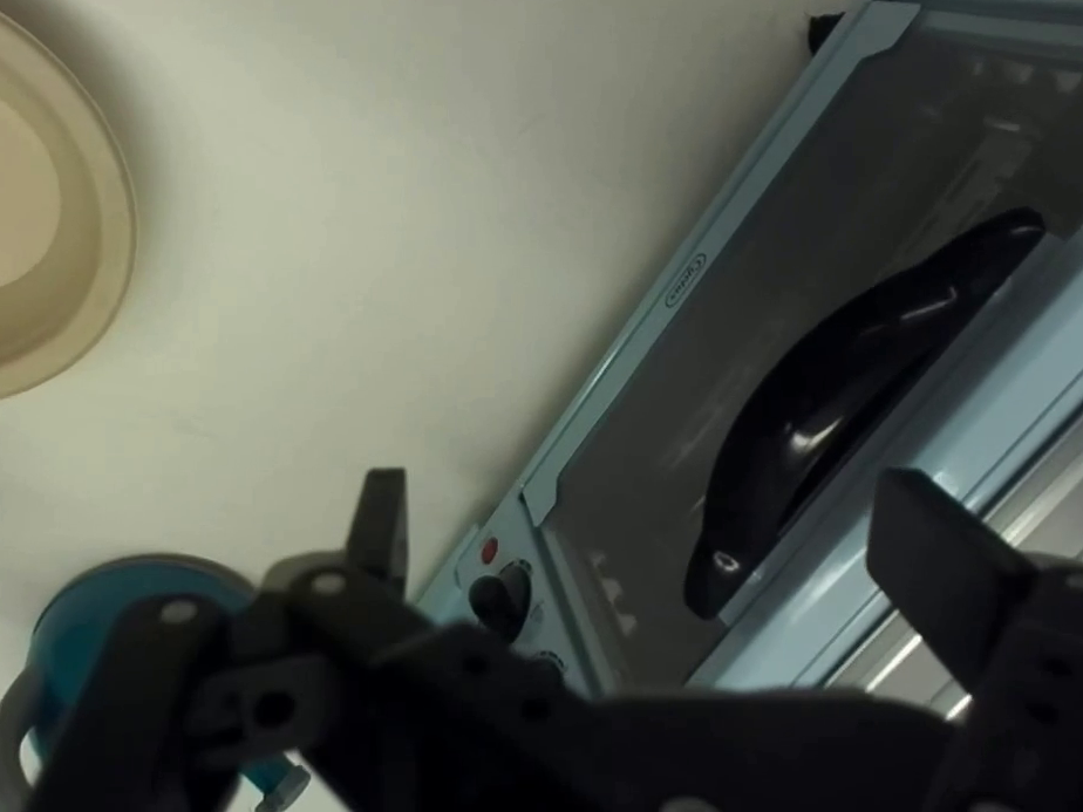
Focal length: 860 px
Q1. Length of the curved black handle near (850, 368)? Answer in centimetres.
A1. 11.2 cm

Q2. What's the depth to the curved black handle near (850, 368)? Answer in centimetres.
A2. 22.3 cm

Q3. Looking at the curved black handle near (850, 368), how wide is it? Answer in centimetres.
A3. 3.0 cm

